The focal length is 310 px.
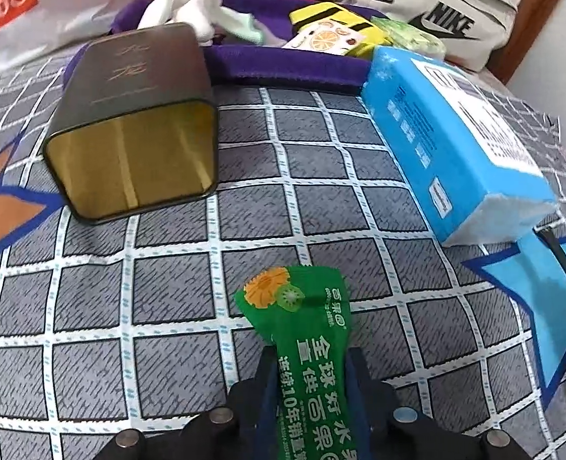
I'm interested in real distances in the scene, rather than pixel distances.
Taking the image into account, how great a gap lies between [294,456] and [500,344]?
133 mm

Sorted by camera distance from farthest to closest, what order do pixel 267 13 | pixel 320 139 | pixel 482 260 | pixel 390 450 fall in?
pixel 267 13 > pixel 320 139 > pixel 482 260 > pixel 390 450

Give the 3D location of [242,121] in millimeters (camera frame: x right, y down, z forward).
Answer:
(-29, -76, 206)

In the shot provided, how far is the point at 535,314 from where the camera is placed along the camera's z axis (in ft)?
0.50

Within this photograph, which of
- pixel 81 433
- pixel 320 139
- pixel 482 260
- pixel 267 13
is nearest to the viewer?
pixel 81 433

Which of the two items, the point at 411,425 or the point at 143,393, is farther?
the point at 143,393

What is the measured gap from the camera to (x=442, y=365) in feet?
0.42

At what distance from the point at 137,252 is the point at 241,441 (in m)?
0.10

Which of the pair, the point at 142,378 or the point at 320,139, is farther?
the point at 320,139

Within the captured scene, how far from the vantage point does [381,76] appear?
0.21 metres

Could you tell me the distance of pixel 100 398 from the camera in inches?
3.85

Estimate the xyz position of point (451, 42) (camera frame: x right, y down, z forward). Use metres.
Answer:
(0.256, -0.318, 0.382)

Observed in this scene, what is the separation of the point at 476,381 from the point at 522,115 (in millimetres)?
468

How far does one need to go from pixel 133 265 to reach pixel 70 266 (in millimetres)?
36

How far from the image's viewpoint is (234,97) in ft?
0.73

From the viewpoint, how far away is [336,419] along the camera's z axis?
96mm

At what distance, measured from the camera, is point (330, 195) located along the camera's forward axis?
178 millimetres

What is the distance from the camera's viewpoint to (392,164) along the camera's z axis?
0.20m

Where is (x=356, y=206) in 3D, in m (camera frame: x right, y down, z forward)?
(0.042, -0.014, 0.176)

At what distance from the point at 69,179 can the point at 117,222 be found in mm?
37

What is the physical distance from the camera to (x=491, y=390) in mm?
123

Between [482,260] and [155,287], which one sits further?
[482,260]

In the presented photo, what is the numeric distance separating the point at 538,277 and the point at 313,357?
0.620 ft
